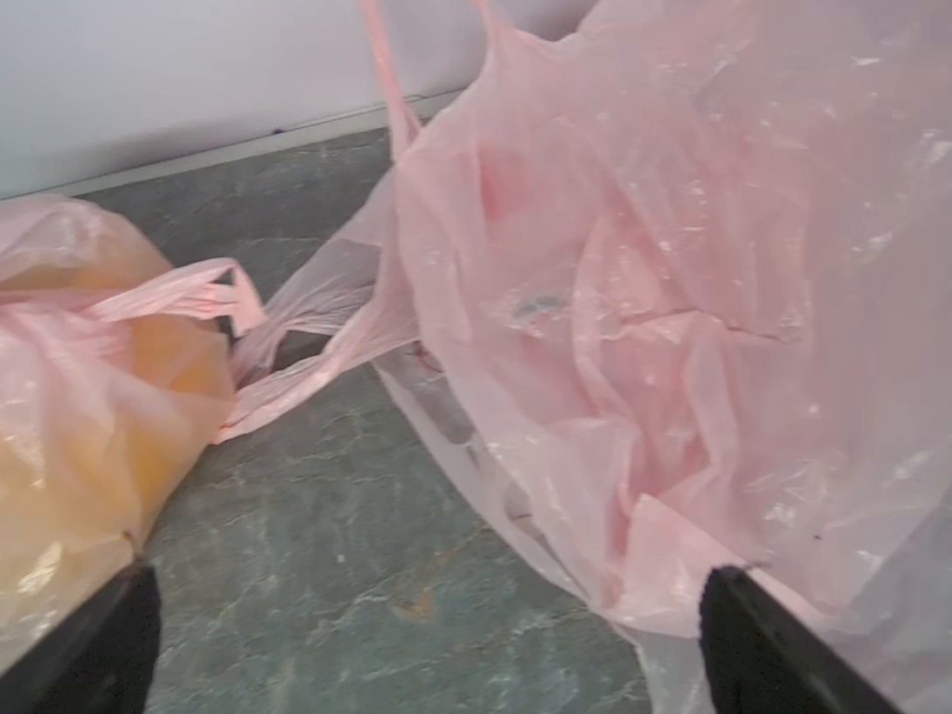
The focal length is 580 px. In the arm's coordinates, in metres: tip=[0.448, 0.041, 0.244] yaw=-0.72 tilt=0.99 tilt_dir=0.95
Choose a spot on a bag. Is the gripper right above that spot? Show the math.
Bag: pixel (717, 259)
Where the gripper would land: (500, 626)
Gap right in the picture ~ 0.114 m
Gap up in the picture ~ 0.140 m
Picture right, in the arm's axes = (cos(yaw), sin(yaw)) = (cos(-0.72), sin(-0.72)) = (0.752, -0.659)
Picture up, in the arm's axes = (-sin(yaw), cos(yaw)) = (0.659, 0.752)
Move = gap right * picture right + gap up * picture up = 0.114 * (0.752, -0.659) + 0.140 * (0.659, 0.752) = (0.178, 0.030) m
Goal = tip + move = (0.448, 0.041) + (0.178, 0.030) = (0.626, 0.071) m
Length of the move = sqrt(0.178**2 + 0.030**2) = 0.181 m
Lined up (within 0.02 m)? 0.181 >= 0.02, so no
